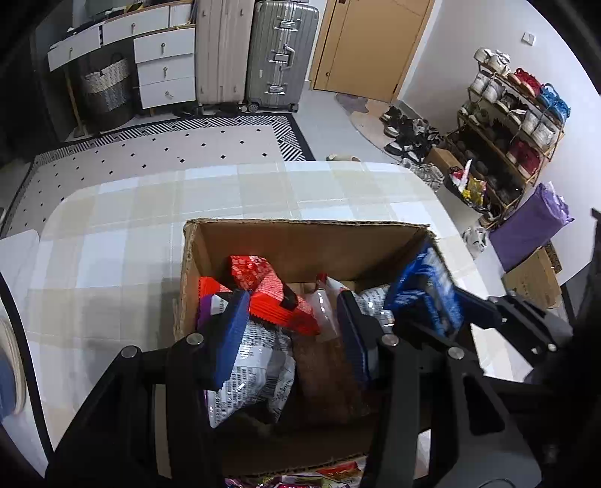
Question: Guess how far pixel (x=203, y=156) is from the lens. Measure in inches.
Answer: Approx. 44.1 inches.

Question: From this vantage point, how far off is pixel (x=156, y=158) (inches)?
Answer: Approx. 41.6 inches.

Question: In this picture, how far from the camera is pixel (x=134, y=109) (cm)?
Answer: Approx. 119.9 centimetres.

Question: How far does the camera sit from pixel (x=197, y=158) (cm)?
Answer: Approx. 110.4 centimetres.

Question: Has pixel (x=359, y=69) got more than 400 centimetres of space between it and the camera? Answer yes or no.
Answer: No.

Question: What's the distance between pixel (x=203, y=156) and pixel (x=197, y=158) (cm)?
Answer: Approx. 3.3 centimetres.

